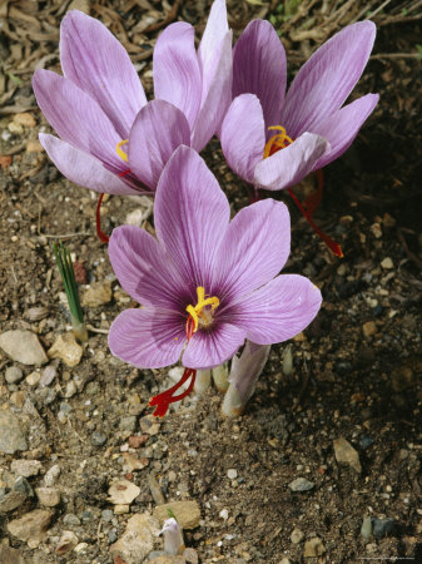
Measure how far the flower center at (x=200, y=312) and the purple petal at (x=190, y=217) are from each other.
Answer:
0.9 inches
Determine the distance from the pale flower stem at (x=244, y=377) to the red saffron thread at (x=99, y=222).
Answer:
2.2 inches
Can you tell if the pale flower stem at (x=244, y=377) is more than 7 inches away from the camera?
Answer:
Yep
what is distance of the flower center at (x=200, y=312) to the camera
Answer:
10.7 inches
